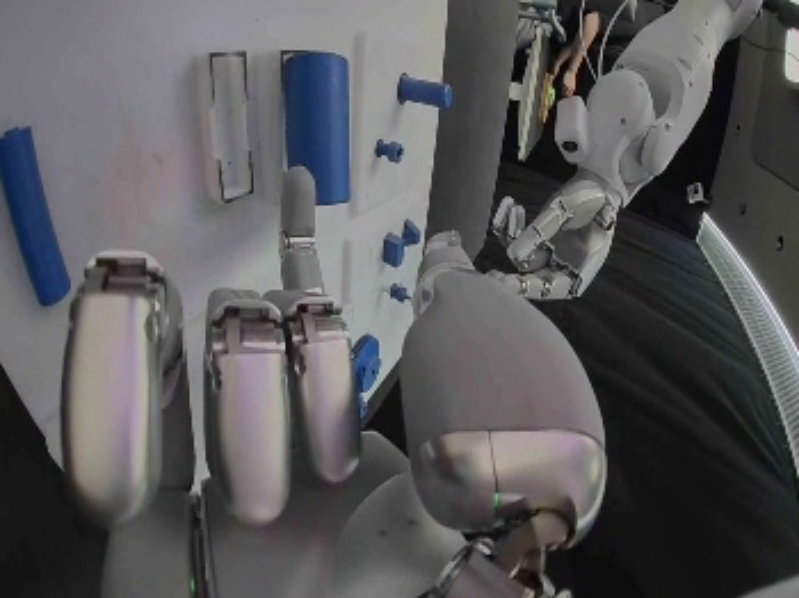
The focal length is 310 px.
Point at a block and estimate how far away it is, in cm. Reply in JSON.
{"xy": [318, 122], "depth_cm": 13.9}
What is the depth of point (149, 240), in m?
0.119
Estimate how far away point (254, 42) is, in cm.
13.4
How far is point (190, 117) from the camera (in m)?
0.120
